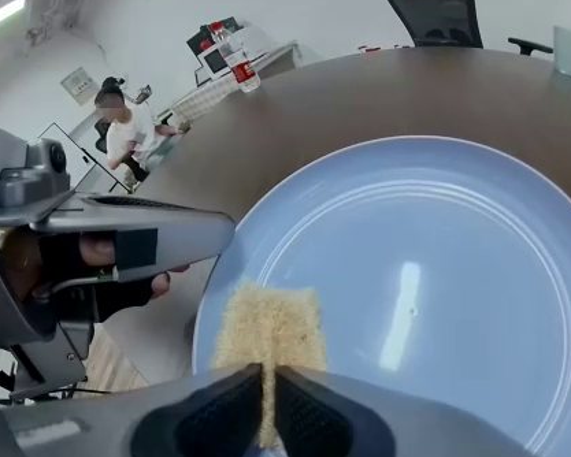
Where along the depth axis is the sponge located at (267,329), counting from the camera?
About 11.2 cm

Where along the depth axis is pixel (269,263), counting from the camera?
About 15.1 cm

Where along the depth axis is pixel (377,253), counting from the camera?
About 13.6 cm

